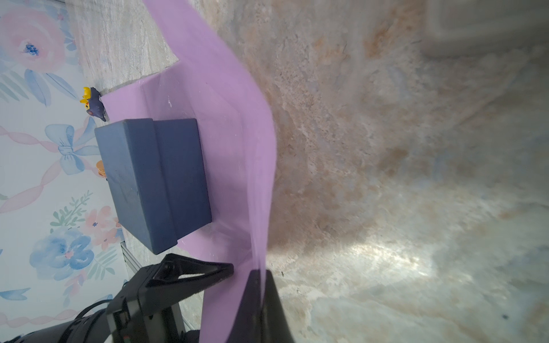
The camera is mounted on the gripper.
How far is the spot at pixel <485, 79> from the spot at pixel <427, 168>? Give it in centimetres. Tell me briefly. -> I get 4.2 cm.
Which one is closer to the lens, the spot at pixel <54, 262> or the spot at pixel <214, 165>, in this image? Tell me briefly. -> Going with the spot at pixel <214, 165>.
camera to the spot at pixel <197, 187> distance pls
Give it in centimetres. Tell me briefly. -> 23.0 cm.
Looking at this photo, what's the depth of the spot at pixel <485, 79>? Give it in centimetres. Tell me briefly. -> Close to 8.4 cm.
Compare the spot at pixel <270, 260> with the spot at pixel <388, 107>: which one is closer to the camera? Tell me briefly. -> The spot at pixel <388, 107> sits closer.
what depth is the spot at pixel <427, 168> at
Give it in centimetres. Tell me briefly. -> 10.3 cm, roughly.
